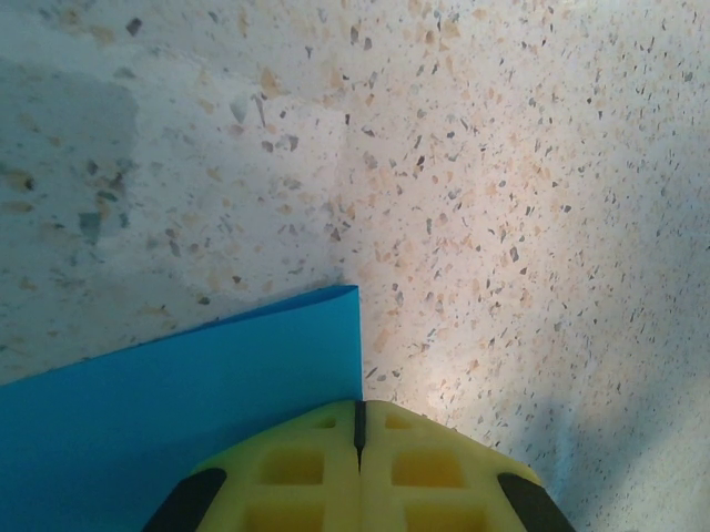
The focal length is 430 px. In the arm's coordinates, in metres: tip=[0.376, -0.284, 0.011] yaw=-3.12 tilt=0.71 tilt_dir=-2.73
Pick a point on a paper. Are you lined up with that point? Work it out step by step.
Paper: pixel (102, 432)
Spot straight below the gripper: (354, 418)
Offset right in the image: about -0.048 m
Offset up in the image: about 0.016 m (as if seen from straight overhead; perspective puts the point's pixel below the landing spot)
Image right, in the arm's axes = (cos(yaw), sin(yaw)) = (cos(-3.12), sin(-3.12)) = (-1.000, -0.022)
Image up, in the arm's axes = (-sin(yaw), cos(yaw)) = (0.022, -1.000)
Move = offset right * image right + offset up * image up = -0.048 * (-1.000, -0.022) + 0.016 * (0.022, -1.000) = (0.048, -0.015) m
Target = tip + move = (0.376, -0.284) + (0.048, -0.015) = (0.424, -0.299) m
Distance to move = sqrt(0.048^2 + (-0.015)^2) = 0.050 m
Lined up (within 0.02 m)? 0.050 >= 0.02, so no
